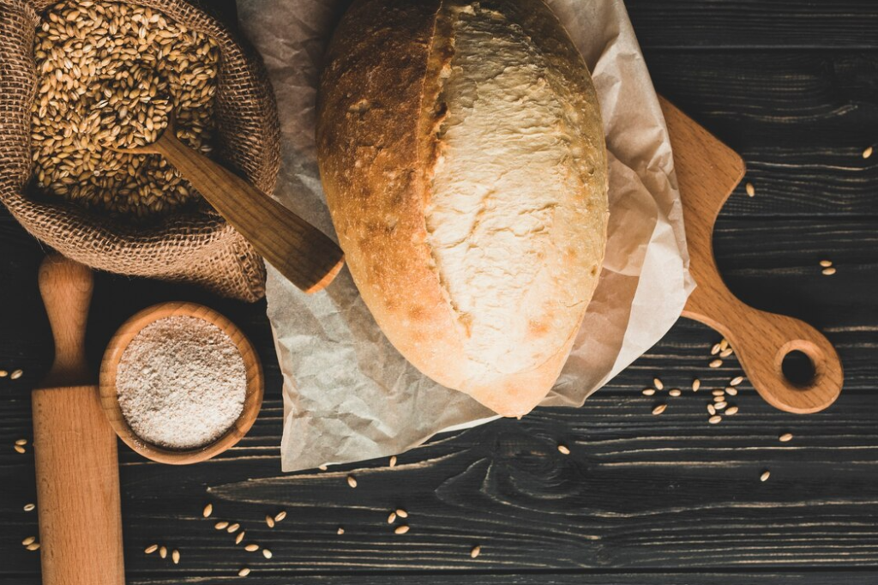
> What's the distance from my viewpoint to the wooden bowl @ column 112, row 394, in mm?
That's 587mm.
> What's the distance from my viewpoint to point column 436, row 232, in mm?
That's 508mm.
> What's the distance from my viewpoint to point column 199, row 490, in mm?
That's 641mm.
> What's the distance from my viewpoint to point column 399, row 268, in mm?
That's 517mm.
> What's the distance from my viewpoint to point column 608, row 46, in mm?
That's 578mm.
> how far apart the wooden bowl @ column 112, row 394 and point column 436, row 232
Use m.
It comes to 0.231m.
